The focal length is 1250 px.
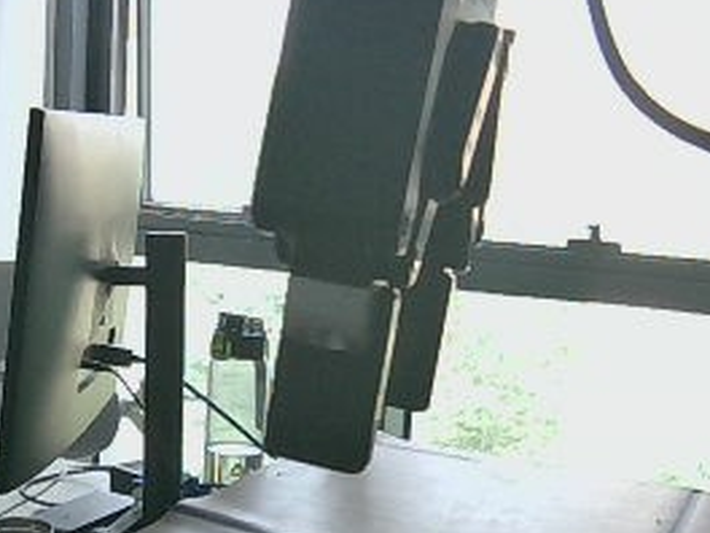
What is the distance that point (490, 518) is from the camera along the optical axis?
45.73 inches

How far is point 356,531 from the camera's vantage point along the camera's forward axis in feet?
3.580

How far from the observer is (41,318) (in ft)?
3.352

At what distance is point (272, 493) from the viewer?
46.51 inches
